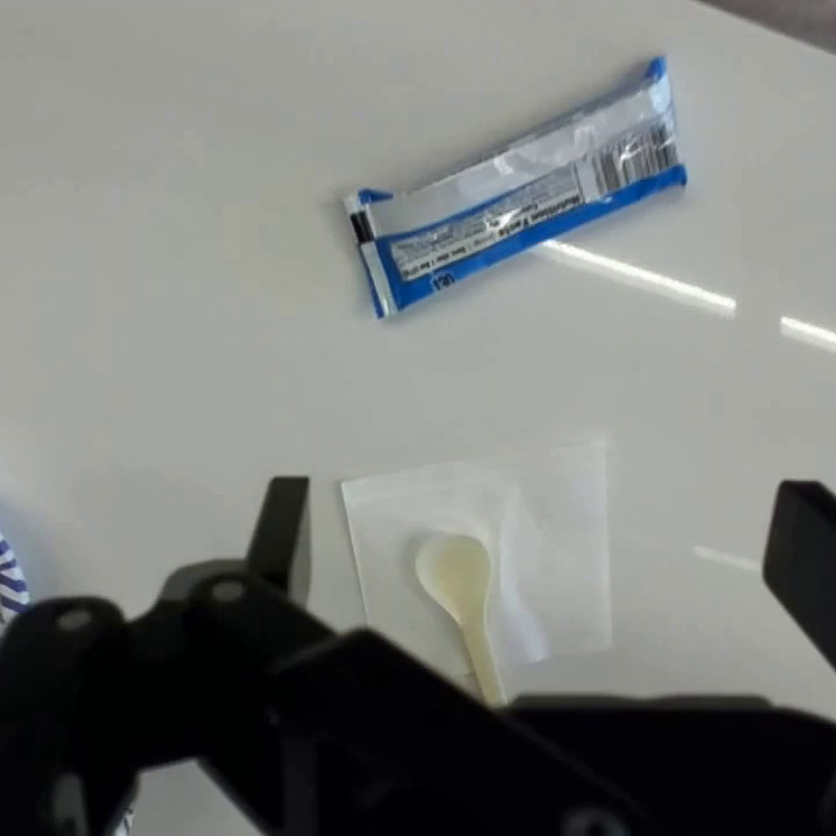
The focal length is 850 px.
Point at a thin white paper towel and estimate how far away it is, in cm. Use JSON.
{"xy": [561, 523], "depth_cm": 40.5}
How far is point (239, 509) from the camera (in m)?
0.394
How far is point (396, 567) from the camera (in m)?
0.411
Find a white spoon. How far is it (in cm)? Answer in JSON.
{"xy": [456, 575], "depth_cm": 41.4}
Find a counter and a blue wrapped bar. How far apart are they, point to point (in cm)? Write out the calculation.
Counter: at (116, 231), depth ≈ 34.2 cm
Blue wrapped bar: at (521, 192), depth ≈ 32.9 cm
Difference in the image plane ≈ 16.1 cm
Depth difference = 34.2 - 32.9 = 1.3 cm
Straight-line distance = √(difference in the image plane² + depth difference²) = √(16.1² + 1.3²) = 16.2 cm
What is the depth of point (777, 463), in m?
0.398
